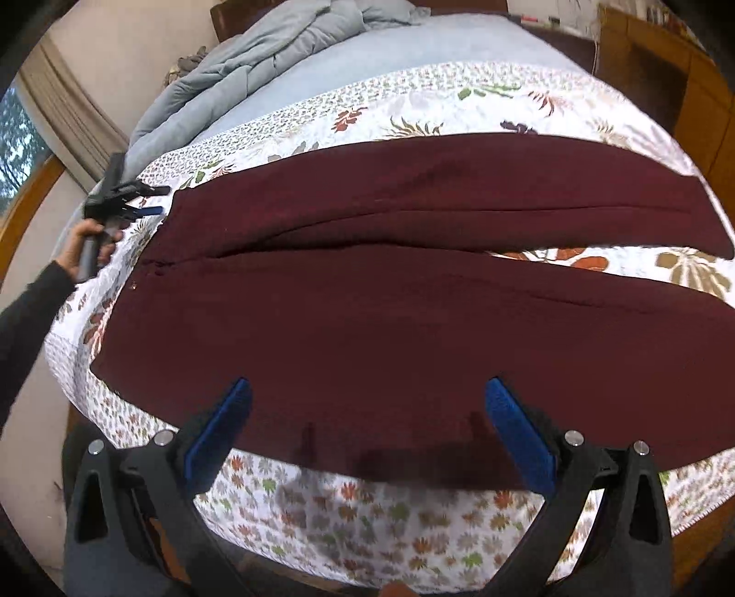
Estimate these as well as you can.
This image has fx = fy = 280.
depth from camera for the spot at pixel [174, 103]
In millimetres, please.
The camera is 734 millimetres from the spot at pixel [174, 103].
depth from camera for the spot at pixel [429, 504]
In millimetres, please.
The camera is 144 millimetres from the spot at pixel [429, 504].
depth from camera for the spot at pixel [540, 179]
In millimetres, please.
The camera is 212 millimetres from the spot at pixel [540, 179].
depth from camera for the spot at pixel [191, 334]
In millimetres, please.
The camera is 245 millimetres from the spot at pixel [191, 334].
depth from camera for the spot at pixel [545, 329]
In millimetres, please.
The camera is 161 millimetres from the spot at pixel [545, 329].
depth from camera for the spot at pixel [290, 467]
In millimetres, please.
The camera is 180 millimetres from the spot at pixel [290, 467].
